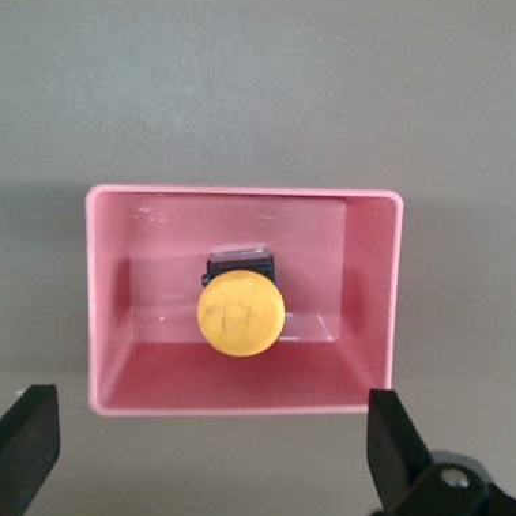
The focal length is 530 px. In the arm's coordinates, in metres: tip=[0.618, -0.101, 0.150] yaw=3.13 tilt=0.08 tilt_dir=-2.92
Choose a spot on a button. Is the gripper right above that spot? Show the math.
Button: at (240, 313)
Going straight down, the gripper lands at: (213, 330)
Error right in the image ≈ 0.011 m
Error up in the image ≈ 0.007 m
Image right, in the arm's axes = (cos(yaw), sin(yaw)) = (cos(3.13), sin(3.13)) = (-1.000, 0.012)
Image up, in the arm's axes = (-sin(yaw), cos(yaw)) = (-0.012, -1.000)
Move = error right × image right + error up × image up = 0.011 × (-1.000, 0.012) + 0.007 × (-0.012, -1.000) = (-0.011, -0.007) m
New position = tip + move = (0.618, -0.101) + (-0.011, -0.007) = (0.607, -0.108) m
Distance to move = √((-0.011)² + (-0.007)²) = 0.013 m
Lined up (within 0.02 m)? 0.013 < 0.02, so yes
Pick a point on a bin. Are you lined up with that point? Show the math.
Bin: at (243, 398)
Going straight down, the gripper lands at: (213, 330)
Error right in the image ≈ 0.014 m
Error up in the image ≈ -0.044 m
Image right, in the arm's axes = (cos(yaw), sin(yaw)) = (cos(3.13), sin(3.13)) = (-1.000, 0.012)
Image up, in the arm's axes = (-sin(yaw), cos(yaw)) = (-0.012, -1.000)
Move = error right × image right + error up × image up = 0.014 × (-1.000, 0.012) + (-0.044) × (-0.012, -1.000) = (-0.013, 0.044) m
New position = tip + move = (0.618, -0.101) + (-0.013, 0.044) = (0.605, -0.057) m
Distance to move = √((-0.013)² + 0.044²) = 0.046 m
Lined up (within 0.02 m)? 0.046 ≥ 0.02, so no
